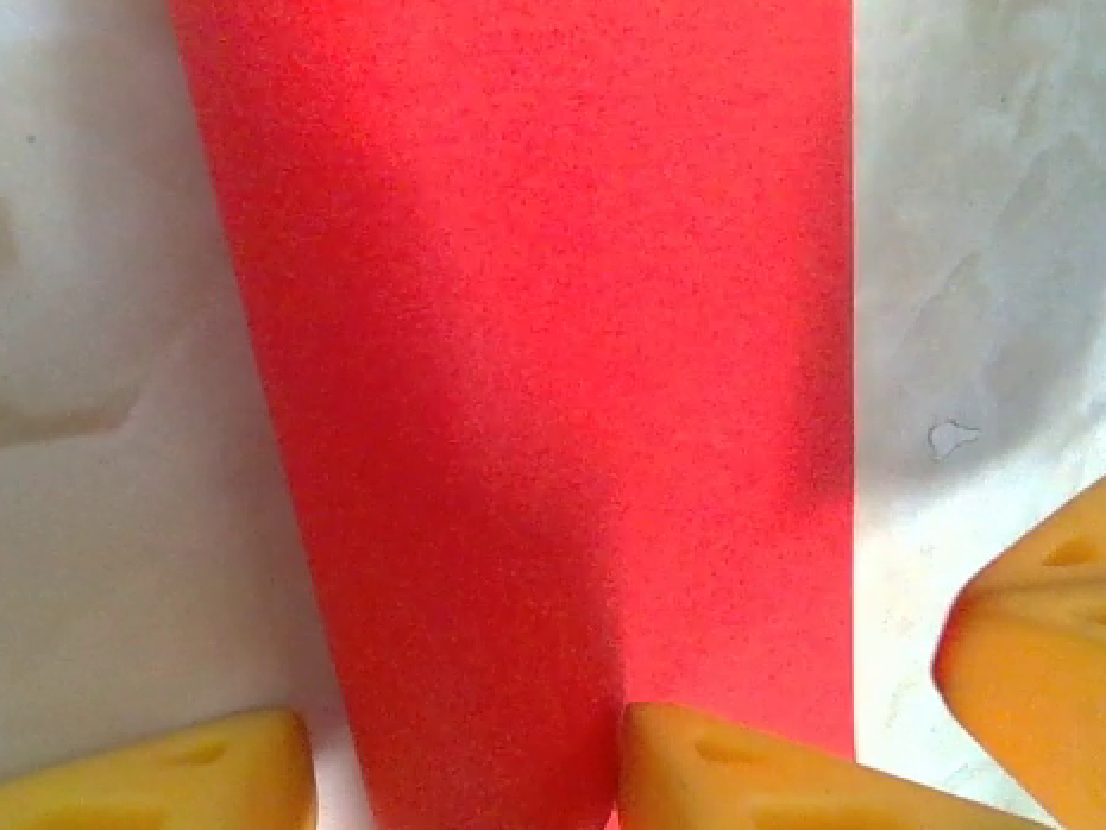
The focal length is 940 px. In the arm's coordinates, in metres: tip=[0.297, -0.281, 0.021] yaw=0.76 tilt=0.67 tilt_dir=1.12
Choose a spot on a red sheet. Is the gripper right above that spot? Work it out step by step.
Red sheet: pixel (519, 77)
Where the gripper would land: (434, 729)
Gap right in the image: about 0.010 m
Gap up in the image: about 0.065 m
Image right, in the arm's axes = (cos(yaw), sin(yaw)) = (cos(0.76), sin(0.76)) = (0.725, 0.689)
Image up, in the arm's axes = (-sin(yaw), cos(yaw)) = (-0.689, 0.725)
Move = gap right * image right + gap up * image up = 0.010 * (0.725, 0.689) + 0.065 * (-0.689, 0.725) = (-0.038, 0.054) m
New position = tip + move = (0.297, -0.281) + (-0.038, 0.054) = (0.259, -0.227) m
Length of the move = sqrt((-0.038)^2 + 0.054^2) = 0.066 m
Lined up (within 0.02 m)? 0.066 >= 0.02, so no
